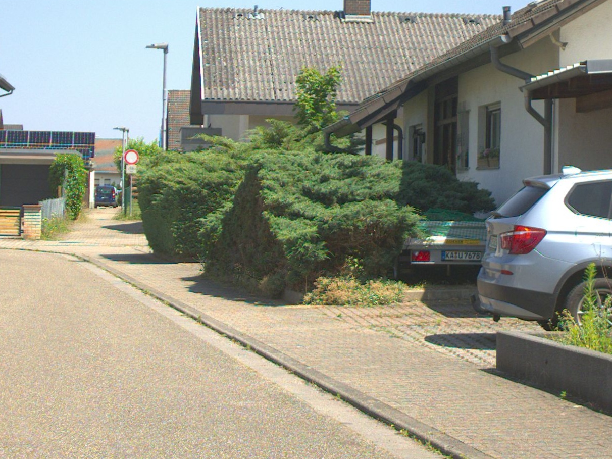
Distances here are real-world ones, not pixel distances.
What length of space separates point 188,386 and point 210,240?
64.4 feet

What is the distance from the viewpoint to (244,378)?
1419 centimetres

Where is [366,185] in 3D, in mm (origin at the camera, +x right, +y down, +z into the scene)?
(842, -611, 24224)

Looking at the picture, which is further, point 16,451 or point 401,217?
point 401,217

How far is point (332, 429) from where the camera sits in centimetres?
1136

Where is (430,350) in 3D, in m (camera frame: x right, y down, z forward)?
(1.17, 1.13, 16.32)

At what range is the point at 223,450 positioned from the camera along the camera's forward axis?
10.2 m

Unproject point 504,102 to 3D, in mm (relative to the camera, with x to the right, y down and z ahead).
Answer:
(3105, -1978, 27098)

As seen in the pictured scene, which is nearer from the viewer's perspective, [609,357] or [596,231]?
[609,357]

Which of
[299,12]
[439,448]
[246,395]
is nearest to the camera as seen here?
[439,448]

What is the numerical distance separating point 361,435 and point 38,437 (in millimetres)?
2119

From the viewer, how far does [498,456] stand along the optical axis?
33.7ft

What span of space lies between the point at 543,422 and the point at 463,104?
68.2ft

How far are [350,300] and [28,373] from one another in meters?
8.47

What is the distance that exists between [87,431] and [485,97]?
18901 millimetres

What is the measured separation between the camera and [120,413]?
1166 cm

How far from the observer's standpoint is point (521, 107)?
84.7ft

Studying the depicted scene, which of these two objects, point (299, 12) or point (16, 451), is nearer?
point (16, 451)

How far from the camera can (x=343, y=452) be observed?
10.4 meters

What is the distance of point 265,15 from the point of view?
55.6 m

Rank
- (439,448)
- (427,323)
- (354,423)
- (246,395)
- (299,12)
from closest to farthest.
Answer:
(439,448), (354,423), (246,395), (427,323), (299,12)

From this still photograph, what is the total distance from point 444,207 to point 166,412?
13170mm

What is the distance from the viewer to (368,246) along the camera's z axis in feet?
72.6
